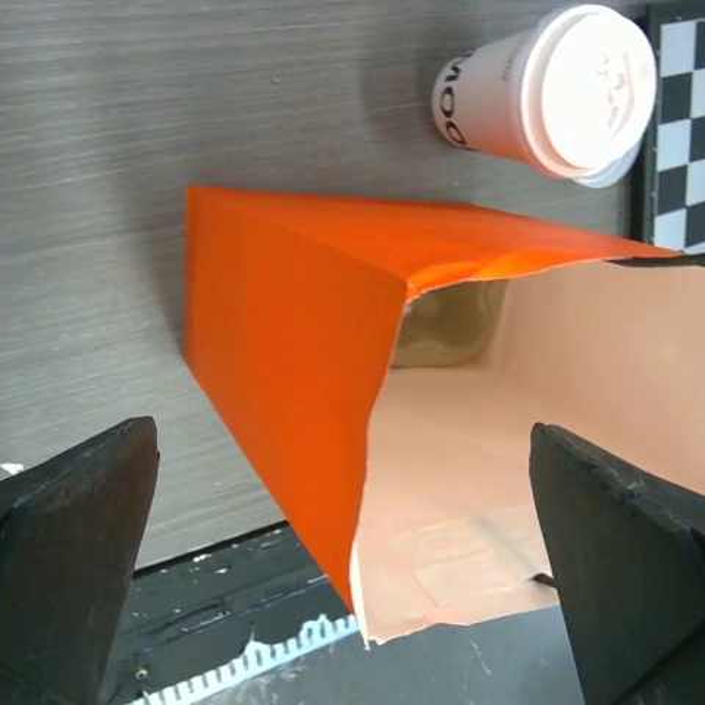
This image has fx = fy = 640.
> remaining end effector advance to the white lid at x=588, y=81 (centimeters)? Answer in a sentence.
For the fingertips to be even with the white lid at x=588, y=81, the arm must advance 24.7 cm.
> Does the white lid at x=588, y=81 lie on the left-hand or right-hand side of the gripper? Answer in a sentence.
Measured against the claw, the white lid at x=588, y=81 lies right.
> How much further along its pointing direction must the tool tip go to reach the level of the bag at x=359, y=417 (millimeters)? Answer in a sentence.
The along-axis distance from the fingertips to the bag at x=359, y=417 works out to 19 mm.
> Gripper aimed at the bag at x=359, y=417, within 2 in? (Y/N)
Y.
